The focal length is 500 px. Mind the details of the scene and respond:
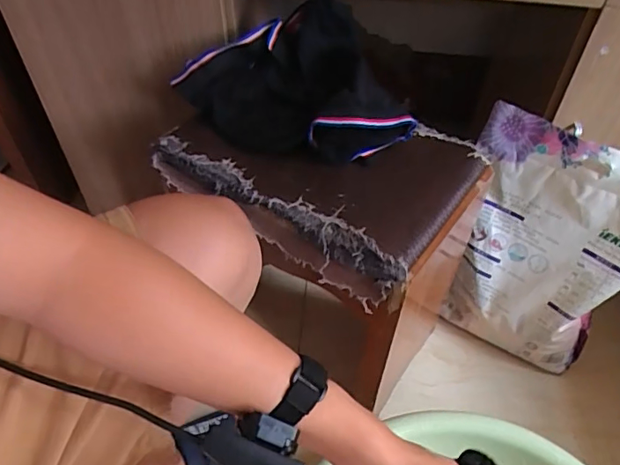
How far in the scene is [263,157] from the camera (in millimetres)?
639

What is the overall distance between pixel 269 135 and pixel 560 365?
2.204ft

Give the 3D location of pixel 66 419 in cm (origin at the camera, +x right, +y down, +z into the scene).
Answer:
(-18.0, 13.9, 38.4)

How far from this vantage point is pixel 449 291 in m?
0.934

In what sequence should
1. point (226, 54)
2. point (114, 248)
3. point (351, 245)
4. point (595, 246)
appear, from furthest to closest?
1. point (595, 246)
2. point (226, 54)
3. point (351, 245)
4. point (114, 248)

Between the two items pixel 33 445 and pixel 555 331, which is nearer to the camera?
pixel 33 445

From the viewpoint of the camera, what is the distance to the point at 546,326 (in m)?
0.809

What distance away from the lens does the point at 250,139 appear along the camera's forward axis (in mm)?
657

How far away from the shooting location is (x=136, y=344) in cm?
32.3

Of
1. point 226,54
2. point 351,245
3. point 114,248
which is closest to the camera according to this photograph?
point 114,248

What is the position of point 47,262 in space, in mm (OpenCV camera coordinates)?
(-150, 17, 298)

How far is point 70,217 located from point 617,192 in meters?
0.712

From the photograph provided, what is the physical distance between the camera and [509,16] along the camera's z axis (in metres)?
1.075

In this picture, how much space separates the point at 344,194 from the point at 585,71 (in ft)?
1.357

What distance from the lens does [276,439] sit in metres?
0.336

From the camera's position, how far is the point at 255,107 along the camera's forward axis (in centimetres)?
65.9

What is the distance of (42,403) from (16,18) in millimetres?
554

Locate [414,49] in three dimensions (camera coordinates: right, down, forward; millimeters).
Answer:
(288, -503, 1351)

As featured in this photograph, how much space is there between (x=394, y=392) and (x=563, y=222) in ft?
1.331

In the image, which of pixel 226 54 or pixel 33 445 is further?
pixel 226 54

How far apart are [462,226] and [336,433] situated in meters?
0.529

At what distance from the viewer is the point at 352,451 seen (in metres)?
0.361

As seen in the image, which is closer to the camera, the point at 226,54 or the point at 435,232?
the point at 435,232
